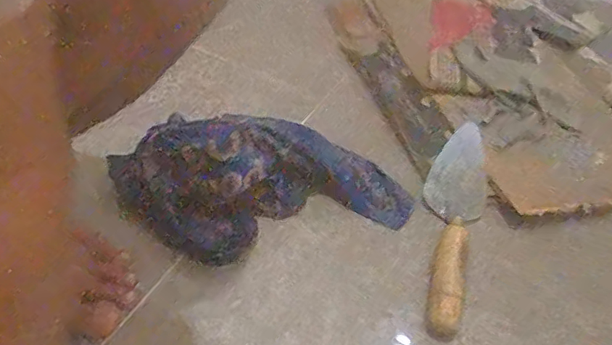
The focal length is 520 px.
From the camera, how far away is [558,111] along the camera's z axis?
2.329 ft

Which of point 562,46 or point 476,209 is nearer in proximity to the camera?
point 476,209

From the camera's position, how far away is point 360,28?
881 millimetres

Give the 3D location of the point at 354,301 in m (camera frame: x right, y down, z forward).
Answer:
(0.050, 0.131, 0.531)

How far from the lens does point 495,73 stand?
762 mm

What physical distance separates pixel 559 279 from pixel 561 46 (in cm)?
53.6

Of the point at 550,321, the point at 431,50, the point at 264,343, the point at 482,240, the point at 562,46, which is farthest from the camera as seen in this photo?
the point at 562,46

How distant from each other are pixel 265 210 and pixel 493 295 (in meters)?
0.269

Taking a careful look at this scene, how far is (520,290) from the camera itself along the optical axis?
1.882 ft

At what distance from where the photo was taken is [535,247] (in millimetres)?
597

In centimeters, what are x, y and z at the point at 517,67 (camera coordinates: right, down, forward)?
(31.6, -15.7, 77.2)

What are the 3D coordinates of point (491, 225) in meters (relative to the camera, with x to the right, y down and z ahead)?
(0.220, 0.063, 0.613)

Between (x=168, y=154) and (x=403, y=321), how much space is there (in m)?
0.300

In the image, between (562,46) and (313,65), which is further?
(562,46)

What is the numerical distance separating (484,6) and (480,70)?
0.813 ft

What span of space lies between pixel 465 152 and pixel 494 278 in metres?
0.168

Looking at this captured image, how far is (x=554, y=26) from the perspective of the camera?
0.962 metres

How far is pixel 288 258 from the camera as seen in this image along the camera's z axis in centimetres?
56.1

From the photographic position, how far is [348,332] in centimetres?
50.9

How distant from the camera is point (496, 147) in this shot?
2.202 ft

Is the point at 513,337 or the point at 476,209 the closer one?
the point at 513,337

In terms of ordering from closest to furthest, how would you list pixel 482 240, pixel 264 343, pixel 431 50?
pixel 264 343, pixel 482 240, pixel 431 50

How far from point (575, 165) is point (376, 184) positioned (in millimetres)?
280
